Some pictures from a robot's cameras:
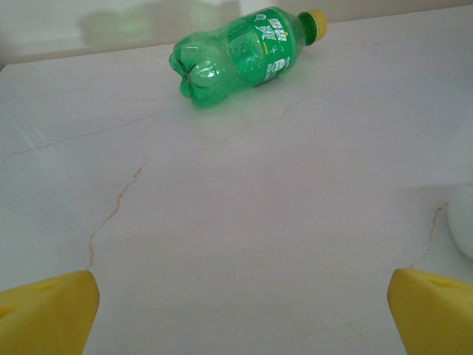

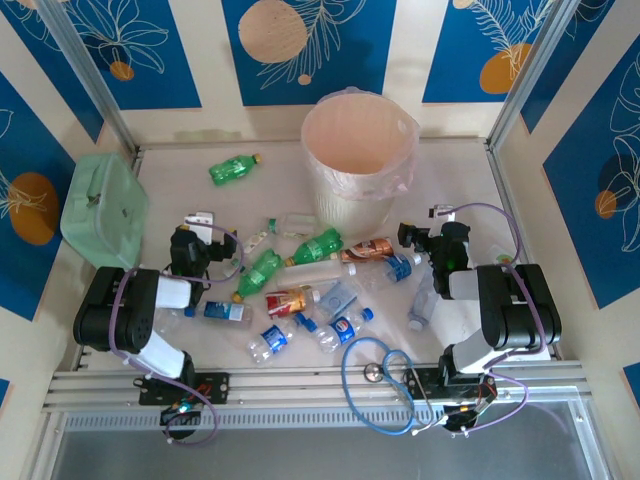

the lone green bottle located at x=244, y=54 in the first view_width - 2.3 inches
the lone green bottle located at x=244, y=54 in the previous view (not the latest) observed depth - 9.7 inches
